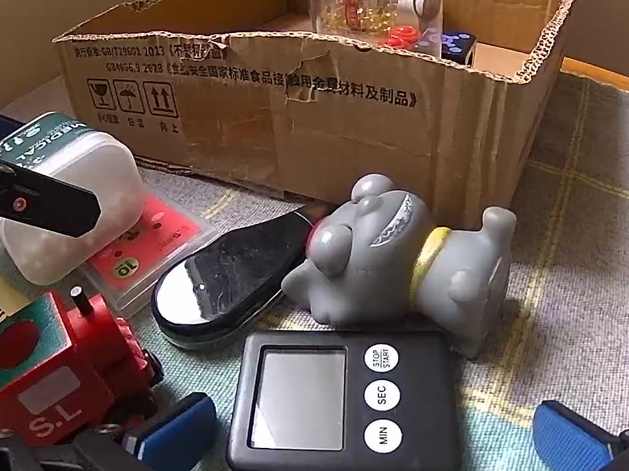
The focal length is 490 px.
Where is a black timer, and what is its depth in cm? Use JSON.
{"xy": [325, 402], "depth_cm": 14.7}
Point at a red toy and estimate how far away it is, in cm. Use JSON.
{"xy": [50, 373], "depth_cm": 10.7}
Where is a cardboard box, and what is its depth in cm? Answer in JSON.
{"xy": [189, 76], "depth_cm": 19.0}
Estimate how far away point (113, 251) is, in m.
0.186
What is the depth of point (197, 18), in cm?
30.2
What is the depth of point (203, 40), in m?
0.175
